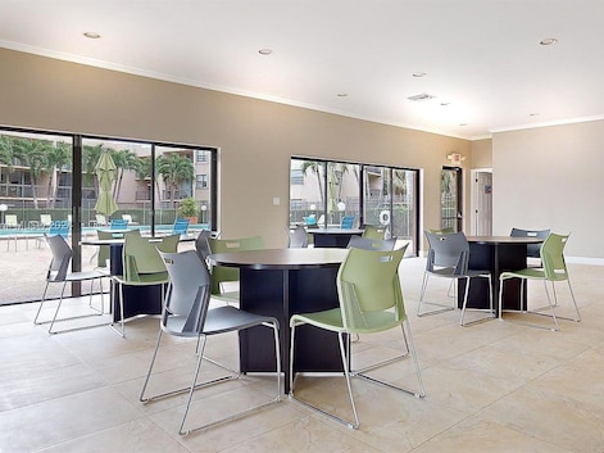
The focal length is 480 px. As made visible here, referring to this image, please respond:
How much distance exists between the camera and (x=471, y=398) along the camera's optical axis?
2811 mm

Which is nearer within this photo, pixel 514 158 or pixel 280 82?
pixel 280 82

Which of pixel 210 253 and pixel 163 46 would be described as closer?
pixel 210 253

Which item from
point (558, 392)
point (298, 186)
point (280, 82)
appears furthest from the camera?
point (298, 186)

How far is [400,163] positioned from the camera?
1029cm

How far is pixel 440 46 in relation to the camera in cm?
559

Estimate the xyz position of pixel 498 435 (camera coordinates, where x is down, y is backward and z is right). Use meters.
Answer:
(1.04, -2.34, 0.98)

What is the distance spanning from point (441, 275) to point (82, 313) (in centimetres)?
391

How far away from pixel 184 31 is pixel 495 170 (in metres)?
8.27

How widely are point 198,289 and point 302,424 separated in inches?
35.3

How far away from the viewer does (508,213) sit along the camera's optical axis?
1084cm

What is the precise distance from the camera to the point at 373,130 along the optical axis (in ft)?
32.0

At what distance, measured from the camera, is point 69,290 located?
6497 millimetres

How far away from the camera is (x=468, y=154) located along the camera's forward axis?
39.7 ft

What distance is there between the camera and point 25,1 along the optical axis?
455 centimetres

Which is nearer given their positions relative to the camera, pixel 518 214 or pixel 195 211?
pixel 195 211

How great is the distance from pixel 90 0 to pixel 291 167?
14.7ft

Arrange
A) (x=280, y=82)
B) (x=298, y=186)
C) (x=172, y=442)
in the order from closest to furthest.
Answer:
(x=172, y=442)
(x=280, y=82)
(x=298, y=186)

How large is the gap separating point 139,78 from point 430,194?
6913mm

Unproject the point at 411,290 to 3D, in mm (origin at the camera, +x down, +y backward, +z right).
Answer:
(889, -6582, 1514)

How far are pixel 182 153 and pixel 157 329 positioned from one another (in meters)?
3.45

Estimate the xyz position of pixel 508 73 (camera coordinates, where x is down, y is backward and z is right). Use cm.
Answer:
(-215, -664, 291)

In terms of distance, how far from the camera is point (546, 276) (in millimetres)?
4522
